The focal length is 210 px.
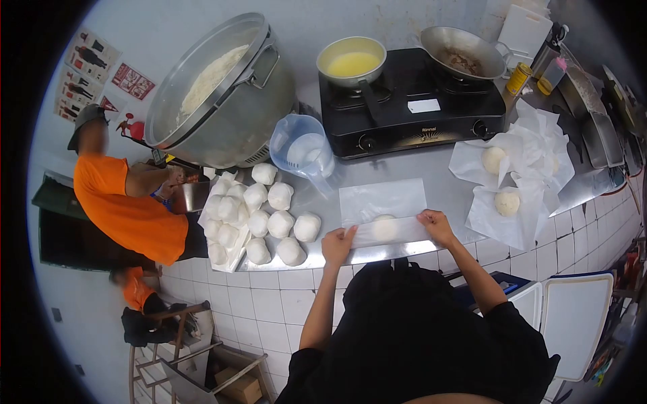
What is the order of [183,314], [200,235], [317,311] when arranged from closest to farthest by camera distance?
1. [317,311]
2. [200,235]
3. [183,314]

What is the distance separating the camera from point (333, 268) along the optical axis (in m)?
0.475

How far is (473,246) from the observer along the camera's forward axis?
1195mm

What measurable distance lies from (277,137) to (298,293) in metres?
1.244

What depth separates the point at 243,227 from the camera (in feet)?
2.172

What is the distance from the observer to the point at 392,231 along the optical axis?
1.722ft

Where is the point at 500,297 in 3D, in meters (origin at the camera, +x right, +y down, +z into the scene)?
(0.329, 0.204, 0.304)

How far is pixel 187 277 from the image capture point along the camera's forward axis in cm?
173.1

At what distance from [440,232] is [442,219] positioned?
41mm

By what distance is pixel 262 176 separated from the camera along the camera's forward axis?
63.3 centimetres

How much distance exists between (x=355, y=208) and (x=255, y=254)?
0.343 metres

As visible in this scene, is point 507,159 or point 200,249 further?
point 200,249

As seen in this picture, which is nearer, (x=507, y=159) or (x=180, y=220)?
(x=507, y=159)

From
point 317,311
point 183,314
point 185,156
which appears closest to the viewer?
point 317,311

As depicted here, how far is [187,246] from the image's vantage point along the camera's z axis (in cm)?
82.2

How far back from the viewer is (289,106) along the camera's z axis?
1.829 feet

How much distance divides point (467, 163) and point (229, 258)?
0.854m

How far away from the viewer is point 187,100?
50.9cm

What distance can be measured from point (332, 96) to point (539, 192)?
0.703m

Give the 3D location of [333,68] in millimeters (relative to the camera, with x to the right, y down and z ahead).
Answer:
(-34, -413, 549)

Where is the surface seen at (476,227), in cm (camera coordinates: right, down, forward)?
(38.5, 7.9, 50.7)

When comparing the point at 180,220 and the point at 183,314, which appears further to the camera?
the point at 183,314

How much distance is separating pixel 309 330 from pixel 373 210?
364 mm
